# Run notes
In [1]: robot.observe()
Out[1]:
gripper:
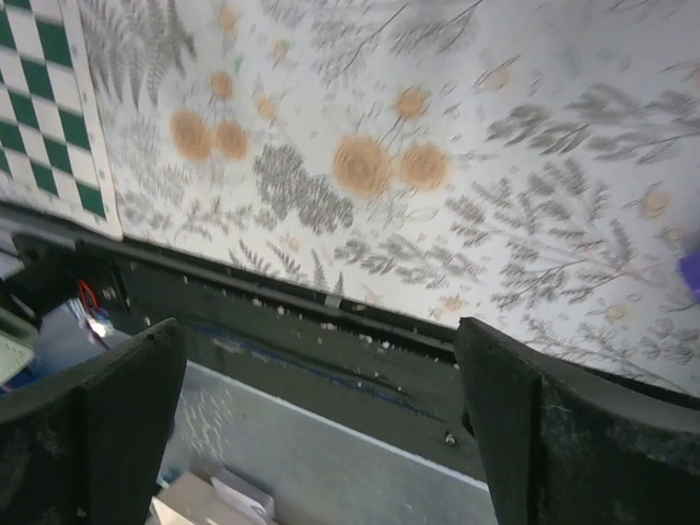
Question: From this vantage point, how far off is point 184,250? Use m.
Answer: 0.439 m

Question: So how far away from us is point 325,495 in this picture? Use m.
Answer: 0.543 m

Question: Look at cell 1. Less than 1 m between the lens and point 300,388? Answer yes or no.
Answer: yes

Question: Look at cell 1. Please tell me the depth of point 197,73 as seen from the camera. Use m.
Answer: 0.330 m

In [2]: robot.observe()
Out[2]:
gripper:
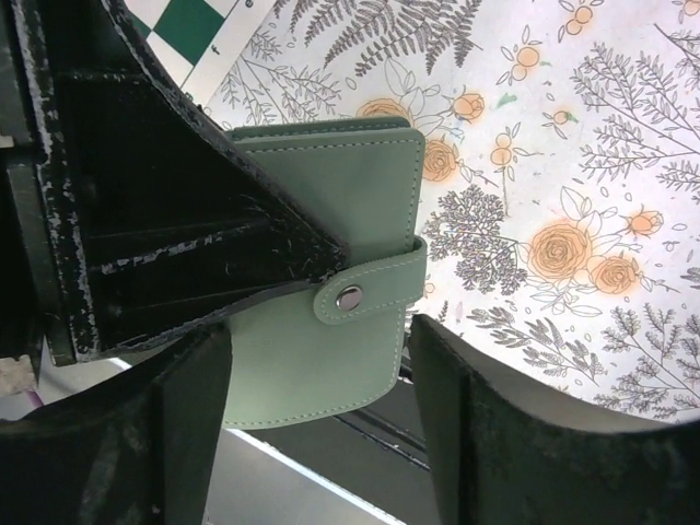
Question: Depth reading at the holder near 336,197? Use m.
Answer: 0.144 m

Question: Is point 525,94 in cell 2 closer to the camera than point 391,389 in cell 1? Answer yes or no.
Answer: yes

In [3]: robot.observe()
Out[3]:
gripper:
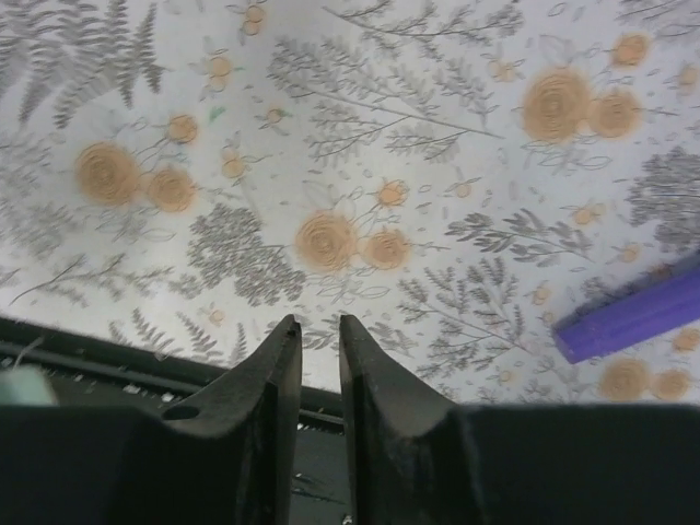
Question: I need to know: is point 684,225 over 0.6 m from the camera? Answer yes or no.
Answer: no

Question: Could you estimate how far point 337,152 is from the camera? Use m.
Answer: 0.304 m

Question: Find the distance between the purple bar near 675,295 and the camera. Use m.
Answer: 0.333 m

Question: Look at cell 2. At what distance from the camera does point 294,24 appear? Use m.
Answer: 0.304 m

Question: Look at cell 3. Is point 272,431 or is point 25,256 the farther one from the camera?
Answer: point 25,256

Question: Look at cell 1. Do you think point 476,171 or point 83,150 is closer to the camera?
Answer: point 476,171

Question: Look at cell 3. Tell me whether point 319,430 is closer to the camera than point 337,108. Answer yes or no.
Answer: no

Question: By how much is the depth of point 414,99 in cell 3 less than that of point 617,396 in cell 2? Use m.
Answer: 0.059 m

